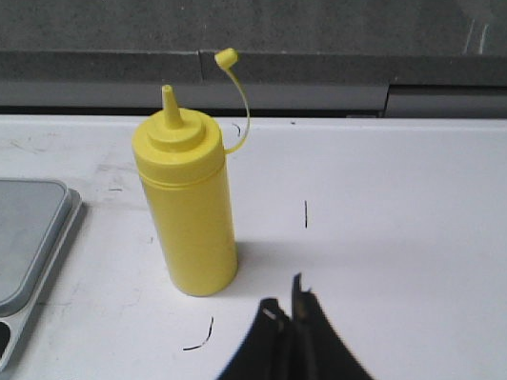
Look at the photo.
### Which way must you shift to be aligned with the bottle at pixel (179, 149): left or right? Reply in plain English.
Going by the photo, left.

### From the tips of the fingers, how far is it to the scale at pixel (29, 217)? Reply in plain English.
Distance is 39.8 centimeters.

### Give the depth of the bottle at pixel (179, 149) relative to the camera. Reply in plain English.
The camera is 30.5 centimeters from the bottle at pixel (179, 149).

